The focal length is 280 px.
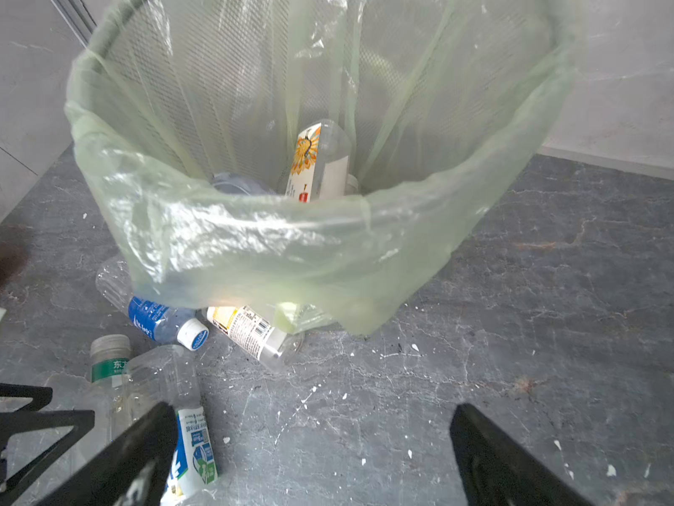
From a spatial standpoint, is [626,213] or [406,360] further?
[626,213]

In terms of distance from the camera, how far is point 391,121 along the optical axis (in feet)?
1.015

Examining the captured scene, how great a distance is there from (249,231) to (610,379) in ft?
1.428

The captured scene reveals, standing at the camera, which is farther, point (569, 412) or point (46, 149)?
point (46, 149)

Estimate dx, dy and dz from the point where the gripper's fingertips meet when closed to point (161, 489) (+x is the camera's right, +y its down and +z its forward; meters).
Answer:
(-0.043, 0.015, -0.014)

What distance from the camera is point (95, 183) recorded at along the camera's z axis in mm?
104

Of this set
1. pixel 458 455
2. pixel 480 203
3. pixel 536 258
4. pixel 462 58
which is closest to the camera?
pixel 458 455

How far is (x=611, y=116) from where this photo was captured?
43.7cm

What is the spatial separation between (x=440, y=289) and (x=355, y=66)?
0.880 ft

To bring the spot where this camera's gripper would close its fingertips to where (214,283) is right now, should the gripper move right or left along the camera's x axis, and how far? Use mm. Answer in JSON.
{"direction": "left", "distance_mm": 38}

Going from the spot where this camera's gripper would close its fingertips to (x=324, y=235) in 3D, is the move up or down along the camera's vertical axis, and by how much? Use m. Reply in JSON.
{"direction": "up", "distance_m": 0.056}

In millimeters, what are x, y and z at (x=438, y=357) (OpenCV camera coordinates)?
(120, 117, 352)

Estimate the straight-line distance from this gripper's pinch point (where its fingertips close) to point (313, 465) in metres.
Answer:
0.271

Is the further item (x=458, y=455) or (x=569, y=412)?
(x=569, y=412)

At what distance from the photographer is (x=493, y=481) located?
0.078 meters

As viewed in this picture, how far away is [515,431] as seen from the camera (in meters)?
0.321

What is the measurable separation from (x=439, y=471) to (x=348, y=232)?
317 millimetres

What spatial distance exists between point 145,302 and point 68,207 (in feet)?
1.025

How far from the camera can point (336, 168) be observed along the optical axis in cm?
33.6

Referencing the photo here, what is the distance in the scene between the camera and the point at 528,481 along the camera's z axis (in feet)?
0.214

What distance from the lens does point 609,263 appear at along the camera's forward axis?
39.8 centimetres

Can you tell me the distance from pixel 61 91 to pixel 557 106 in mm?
843

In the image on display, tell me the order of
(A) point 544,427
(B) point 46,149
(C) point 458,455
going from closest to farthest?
(C) point 458,455 → (A) point 544,427 → (B) point 46,149

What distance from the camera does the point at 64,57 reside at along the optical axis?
0.546m

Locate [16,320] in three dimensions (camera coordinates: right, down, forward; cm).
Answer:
(-47.3, 9.3, 38.0)

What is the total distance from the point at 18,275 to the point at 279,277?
57.0 cm

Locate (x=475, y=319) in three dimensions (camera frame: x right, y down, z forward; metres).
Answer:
(0.171, 0.078, 0.370)
